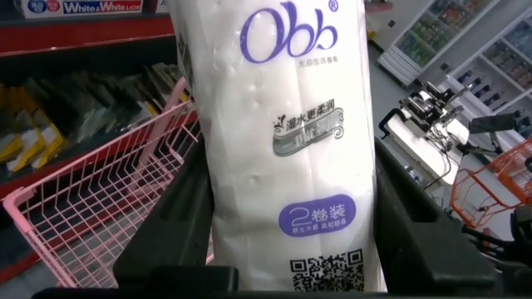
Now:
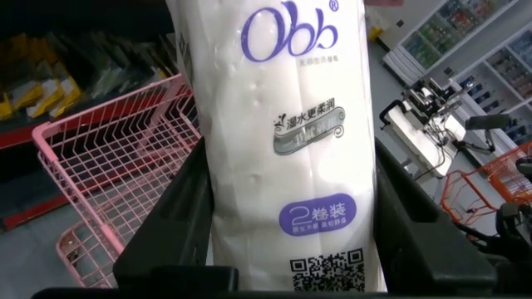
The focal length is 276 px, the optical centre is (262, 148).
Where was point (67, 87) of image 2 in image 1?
[49, 136]
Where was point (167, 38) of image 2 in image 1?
[153, 69]
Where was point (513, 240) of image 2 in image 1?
[529, 245]
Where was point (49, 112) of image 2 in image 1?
[31, 164]
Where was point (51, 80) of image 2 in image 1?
[30, 130]
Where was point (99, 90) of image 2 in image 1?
[84, 133]
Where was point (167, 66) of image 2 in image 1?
[155, 97]
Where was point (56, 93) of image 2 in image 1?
[38, 143]
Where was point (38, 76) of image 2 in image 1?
[17, 128]
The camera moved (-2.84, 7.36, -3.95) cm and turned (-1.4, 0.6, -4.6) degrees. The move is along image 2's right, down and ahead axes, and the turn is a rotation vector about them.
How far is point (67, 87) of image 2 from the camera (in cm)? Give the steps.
In image 1: (49, 136)
Lens distortion: small
With the camera's turn undone = (49, 136) rotated by (1.4, -0.6, 4.6) degrees = (46, 112)
Parallax in y = 112 - 87 = 25 px
Pixels from centre = 112 - 148 = -36 px
Depth = (focal length × move down - pixels from centre × move ahead) / parallax = (276 × 7.36 - (-36) × (-3.95)) / 25 = (2031.36 - 142.2) / 25 = 1889.16 / 25 = 75.6 cm
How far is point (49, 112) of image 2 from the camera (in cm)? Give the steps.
In image 1: (31, 164)
Lens distortion: small
With the camera's turn undone = (31, 164) rotated by (1.4, -0.6, 4.6) degrees = (26, 139)
Parallax in y = 139 - 112 = 27 px
Pixels from centre = 139 - 148 = -9 px
Depth = (focal length × move down - pixels from centre × move ahead) / parallax = (276 × 7.36 - (-9) × (-3.95)) / 27 = (2031.36 - 35.55) / 27 = 1995.81 / 27 = 73.9 cm
